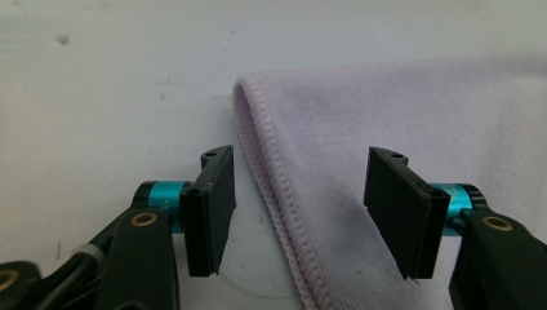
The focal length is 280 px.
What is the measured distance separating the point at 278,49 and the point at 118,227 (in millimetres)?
132

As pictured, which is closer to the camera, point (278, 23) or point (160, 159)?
point (160, 159)

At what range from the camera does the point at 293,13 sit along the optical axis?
186mm

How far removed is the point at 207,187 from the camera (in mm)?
69

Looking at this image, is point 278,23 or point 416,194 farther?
point 278,23

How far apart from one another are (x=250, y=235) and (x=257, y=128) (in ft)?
0.128

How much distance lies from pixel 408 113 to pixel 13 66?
179 millimetres

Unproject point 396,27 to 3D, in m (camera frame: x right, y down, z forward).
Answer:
(0.089, -0.093, 0.203)

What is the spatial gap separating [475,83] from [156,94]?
177 millimetres

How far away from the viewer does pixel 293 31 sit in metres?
0.175

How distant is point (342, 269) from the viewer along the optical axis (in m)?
0.084

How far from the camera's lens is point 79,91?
0.398ft

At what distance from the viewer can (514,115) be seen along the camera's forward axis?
0.159 m

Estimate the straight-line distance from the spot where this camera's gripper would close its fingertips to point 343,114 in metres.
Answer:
0.031

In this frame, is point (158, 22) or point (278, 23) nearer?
point (158, 22)

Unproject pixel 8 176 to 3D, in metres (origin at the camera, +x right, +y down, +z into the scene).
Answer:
(-0.093, 0.007, 0.097)

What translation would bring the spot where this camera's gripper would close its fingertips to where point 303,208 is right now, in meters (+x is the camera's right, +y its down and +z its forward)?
(0.000, 0.010, -0.023)

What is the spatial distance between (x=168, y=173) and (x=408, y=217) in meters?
0.085

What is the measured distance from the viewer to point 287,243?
0.329 ft

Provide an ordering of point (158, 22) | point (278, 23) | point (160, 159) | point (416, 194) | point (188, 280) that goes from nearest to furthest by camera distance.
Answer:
point (416, 194)
point (188, 280)
point (160, 159)
point (158, 22)
point (278, 23)

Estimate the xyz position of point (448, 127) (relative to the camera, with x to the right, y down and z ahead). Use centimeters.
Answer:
(8.6, -1.4, 13.7)

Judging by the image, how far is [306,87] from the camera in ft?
0.358

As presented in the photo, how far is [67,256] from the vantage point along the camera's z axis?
0.288 feet

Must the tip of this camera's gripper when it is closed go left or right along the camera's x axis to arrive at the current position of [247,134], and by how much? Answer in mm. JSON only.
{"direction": "left", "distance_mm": 19}

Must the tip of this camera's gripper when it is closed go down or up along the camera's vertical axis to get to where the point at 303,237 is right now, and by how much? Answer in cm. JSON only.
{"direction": "down", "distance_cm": 1.8}

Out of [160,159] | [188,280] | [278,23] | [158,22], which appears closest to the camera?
[188,280]

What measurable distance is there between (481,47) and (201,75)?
211 mm
